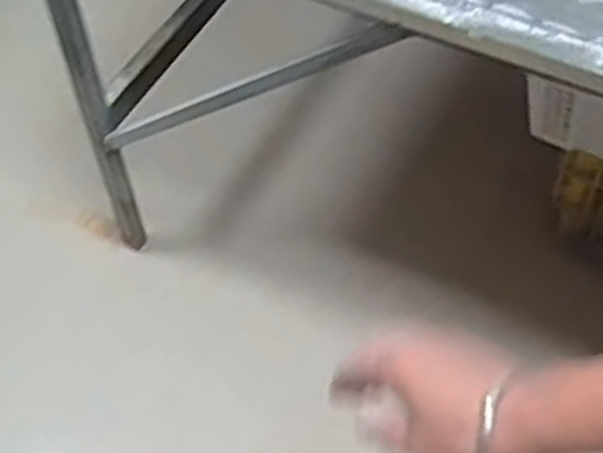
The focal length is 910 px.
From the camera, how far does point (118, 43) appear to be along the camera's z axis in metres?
1.744

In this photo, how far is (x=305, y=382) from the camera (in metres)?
1.371

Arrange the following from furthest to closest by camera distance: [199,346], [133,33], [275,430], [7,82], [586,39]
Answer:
[7,82]
[133,33]
[199,346]
[275,430]
[586,39]

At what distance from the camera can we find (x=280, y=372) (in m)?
1.402

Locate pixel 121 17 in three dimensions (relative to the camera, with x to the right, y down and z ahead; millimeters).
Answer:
(-347, -401, 1724)

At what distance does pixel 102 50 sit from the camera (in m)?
1.751

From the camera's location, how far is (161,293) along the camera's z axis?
1.610 m

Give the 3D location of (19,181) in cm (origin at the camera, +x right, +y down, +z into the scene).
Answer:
(-73.1, -11.6, 233.1)

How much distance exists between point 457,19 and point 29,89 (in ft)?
5.561

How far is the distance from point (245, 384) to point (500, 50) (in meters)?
0.759

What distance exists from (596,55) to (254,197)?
90.4 cm

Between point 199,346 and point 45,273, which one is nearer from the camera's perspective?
point 199,346

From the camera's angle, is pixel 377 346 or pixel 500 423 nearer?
pixel 500 423

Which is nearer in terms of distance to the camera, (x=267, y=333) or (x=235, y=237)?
(x=267, y=333)

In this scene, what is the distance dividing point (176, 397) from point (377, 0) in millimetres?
816

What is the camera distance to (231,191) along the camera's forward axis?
1621mm

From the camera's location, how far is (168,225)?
1.585m

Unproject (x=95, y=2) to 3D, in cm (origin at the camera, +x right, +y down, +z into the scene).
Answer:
(-39.3, -42.7, 170.6)

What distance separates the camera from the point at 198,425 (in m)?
1.404

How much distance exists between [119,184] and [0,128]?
3.174 ft

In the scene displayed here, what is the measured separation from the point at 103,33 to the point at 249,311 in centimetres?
63.0

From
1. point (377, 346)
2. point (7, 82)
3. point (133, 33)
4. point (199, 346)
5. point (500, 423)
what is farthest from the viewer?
point (7, 82)

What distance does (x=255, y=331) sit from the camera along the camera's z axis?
146.7cm
